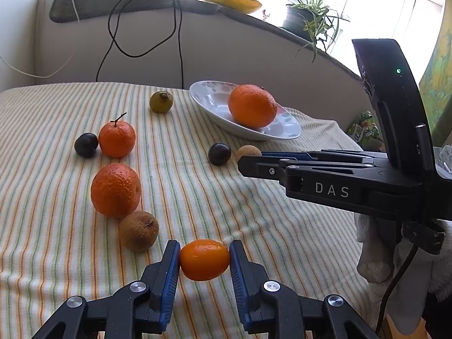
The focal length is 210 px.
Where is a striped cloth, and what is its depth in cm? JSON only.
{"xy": [36, 238], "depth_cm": 11.6}
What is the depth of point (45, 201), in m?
0.137
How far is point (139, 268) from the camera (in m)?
0.127
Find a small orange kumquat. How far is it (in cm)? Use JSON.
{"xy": [205, 260], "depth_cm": 10.5}
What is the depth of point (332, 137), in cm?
40.8
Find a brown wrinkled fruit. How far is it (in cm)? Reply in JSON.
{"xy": [139, 231], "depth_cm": 12.3}
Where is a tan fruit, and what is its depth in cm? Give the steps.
Pixel: (248, 152)
Endpoints: (234, 155), (258, 149)
Size in pixels = sqrt((258 - 234)^2 + (155 - 149)^2) = 25 px
Real size: about 2.4 cm
Depth = focal length * real size / size in pixels = 210 * 2.4 / 25 = 20.2 cm
